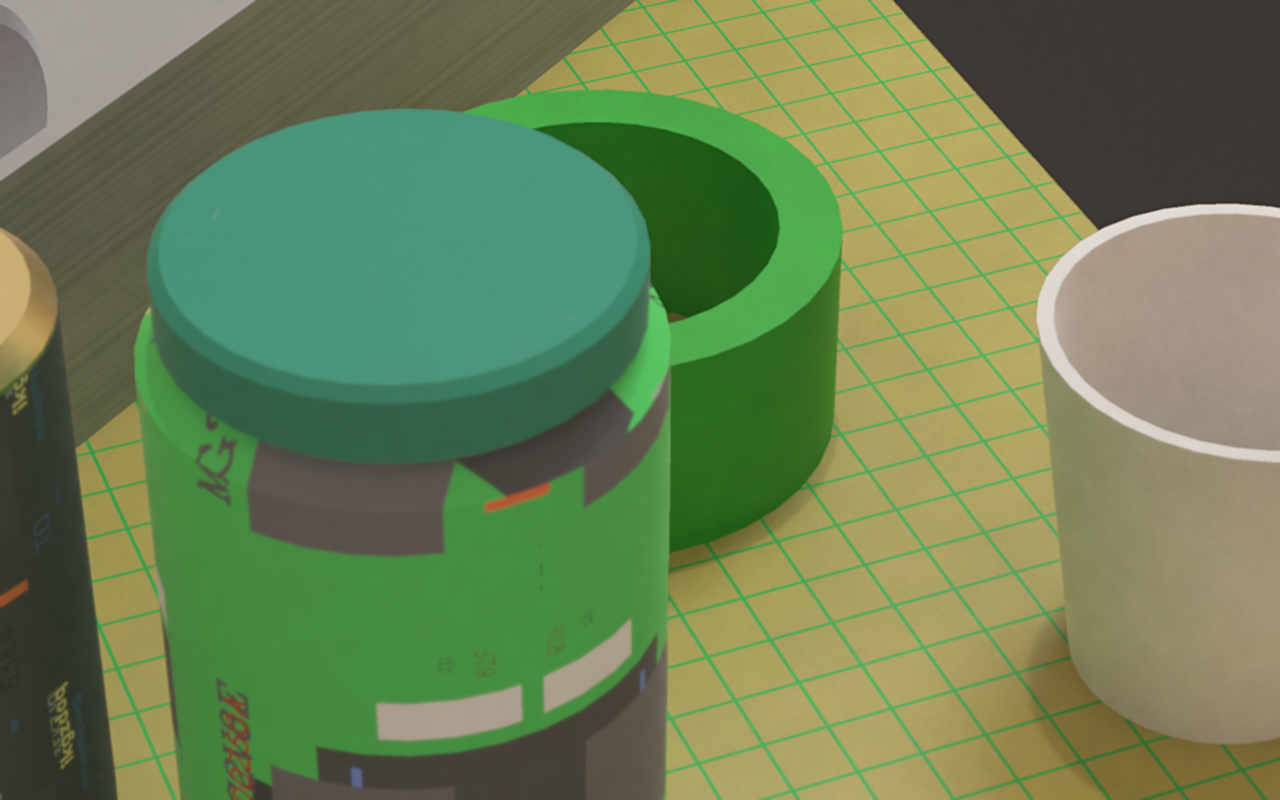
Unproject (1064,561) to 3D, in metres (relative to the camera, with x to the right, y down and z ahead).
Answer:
(0.081, 0.031, 0.674)

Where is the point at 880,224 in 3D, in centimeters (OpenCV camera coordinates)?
(5.5, -4.0, 81.0)

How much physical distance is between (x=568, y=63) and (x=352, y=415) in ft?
1.167

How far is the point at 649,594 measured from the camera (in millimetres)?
571

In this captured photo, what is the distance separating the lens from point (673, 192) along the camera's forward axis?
763 millimetres

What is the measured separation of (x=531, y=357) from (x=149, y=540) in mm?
216

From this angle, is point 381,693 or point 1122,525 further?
point 1122,525

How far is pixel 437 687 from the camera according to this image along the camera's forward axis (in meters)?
0.548

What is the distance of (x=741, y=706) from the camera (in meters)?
0.681

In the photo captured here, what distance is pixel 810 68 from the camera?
86.2 centimetres

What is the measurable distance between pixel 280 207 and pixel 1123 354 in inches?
7.86

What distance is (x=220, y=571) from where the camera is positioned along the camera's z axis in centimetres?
54.6

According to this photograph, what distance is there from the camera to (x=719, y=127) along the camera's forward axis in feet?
2.475

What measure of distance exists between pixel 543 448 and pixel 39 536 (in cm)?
10.4

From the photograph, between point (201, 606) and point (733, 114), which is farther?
point (733, 114)

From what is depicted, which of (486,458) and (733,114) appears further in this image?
(733,114)

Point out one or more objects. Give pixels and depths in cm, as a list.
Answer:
- jar (409,468): 52.7 cm

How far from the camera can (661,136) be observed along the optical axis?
75.5 cm
